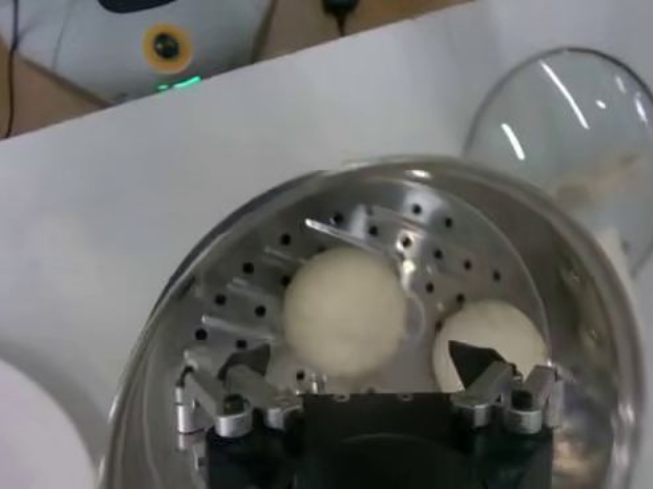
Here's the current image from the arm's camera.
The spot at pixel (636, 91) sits 19.9 inches from the camera.
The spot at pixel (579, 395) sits 11.3 inches from the camera.
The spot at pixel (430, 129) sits 17.7 inches from the camera.
